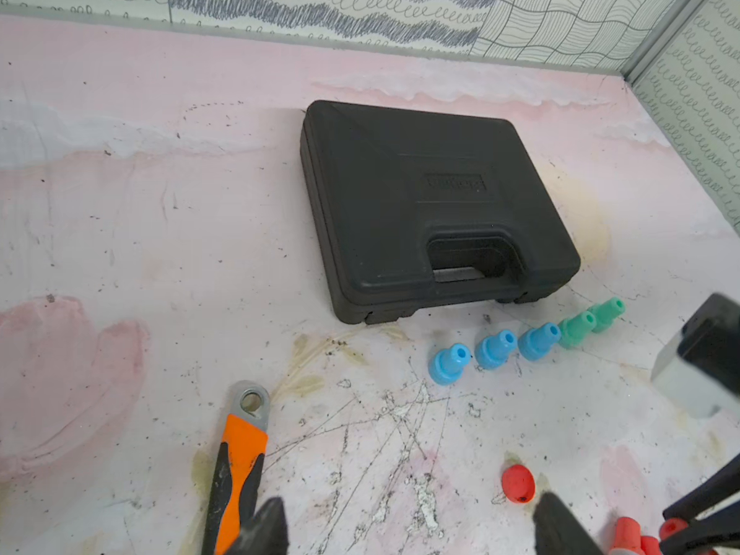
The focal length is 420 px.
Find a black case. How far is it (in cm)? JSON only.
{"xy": [434, 212], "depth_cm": 35.1}
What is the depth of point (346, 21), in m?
0.54
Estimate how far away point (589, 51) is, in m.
0.76
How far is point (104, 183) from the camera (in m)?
0.33
